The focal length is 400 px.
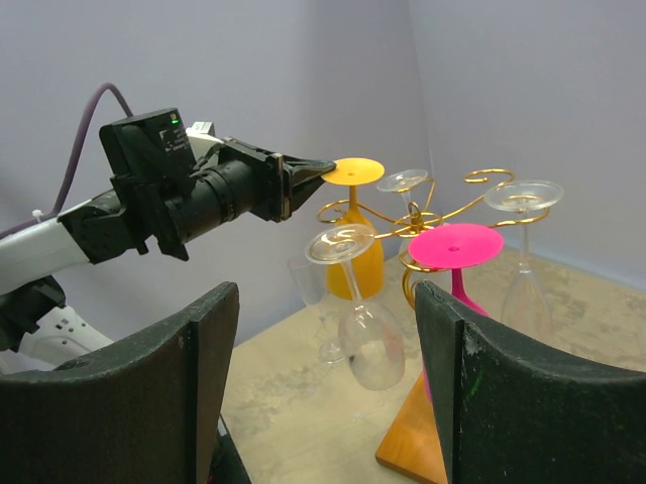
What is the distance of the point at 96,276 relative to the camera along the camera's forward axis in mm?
747

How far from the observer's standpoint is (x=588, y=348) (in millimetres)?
614

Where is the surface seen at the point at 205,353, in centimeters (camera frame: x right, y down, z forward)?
(-3.4, 2.9, 10.9)

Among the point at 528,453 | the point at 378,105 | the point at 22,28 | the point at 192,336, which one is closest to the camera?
the point at 528,453

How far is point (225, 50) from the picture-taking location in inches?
29.32

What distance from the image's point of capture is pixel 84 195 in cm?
70.3

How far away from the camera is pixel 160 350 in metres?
0.09

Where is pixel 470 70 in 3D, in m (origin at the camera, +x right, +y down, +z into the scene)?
(0.297, -0.374, 0.827)

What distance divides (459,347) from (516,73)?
0.81 m

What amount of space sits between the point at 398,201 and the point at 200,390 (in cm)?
96.8

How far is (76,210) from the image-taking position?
1.238 ft

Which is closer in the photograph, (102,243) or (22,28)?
(102,243)

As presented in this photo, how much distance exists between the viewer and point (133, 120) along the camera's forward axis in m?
0.33

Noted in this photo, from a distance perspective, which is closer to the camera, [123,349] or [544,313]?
[123,349]

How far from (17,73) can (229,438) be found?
0.67 metres

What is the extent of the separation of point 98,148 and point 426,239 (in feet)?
2.06

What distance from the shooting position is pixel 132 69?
68.3 cm
